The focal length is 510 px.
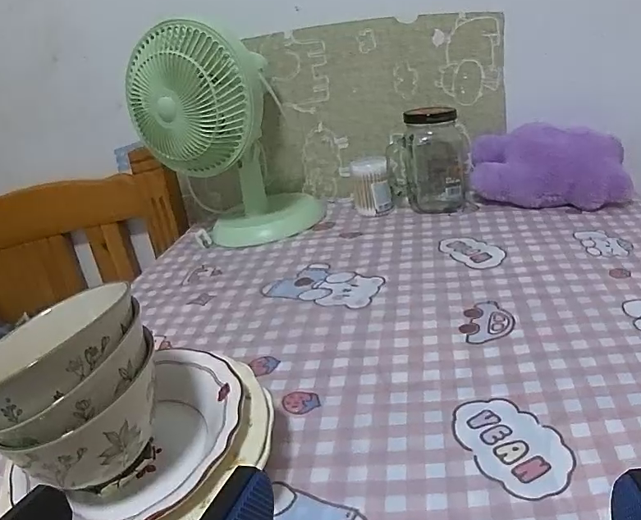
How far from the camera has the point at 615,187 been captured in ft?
1.958

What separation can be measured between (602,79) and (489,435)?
601mm

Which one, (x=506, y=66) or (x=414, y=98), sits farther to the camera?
(x=414, y=98)

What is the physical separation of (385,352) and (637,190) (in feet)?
1.832

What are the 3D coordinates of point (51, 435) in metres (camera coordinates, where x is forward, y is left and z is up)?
(0.219, 0.141, -0.079)

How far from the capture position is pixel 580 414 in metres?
0.290

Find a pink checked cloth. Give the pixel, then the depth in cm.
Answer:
(487, 352), 37.6 cm

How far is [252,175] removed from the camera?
2.374 feet

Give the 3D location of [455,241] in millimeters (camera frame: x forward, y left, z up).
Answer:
(585, -159, 23)

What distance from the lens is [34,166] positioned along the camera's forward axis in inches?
37.06

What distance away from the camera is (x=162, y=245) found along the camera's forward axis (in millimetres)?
897

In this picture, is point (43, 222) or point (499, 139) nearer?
point (499, 139)

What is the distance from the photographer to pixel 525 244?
54.3 centimetres

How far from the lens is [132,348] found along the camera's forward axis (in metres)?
0.260

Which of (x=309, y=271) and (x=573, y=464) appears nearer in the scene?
(x=573, y=464)

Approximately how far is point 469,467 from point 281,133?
641 millimetres

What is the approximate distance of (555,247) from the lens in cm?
52.5

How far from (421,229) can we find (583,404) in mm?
368
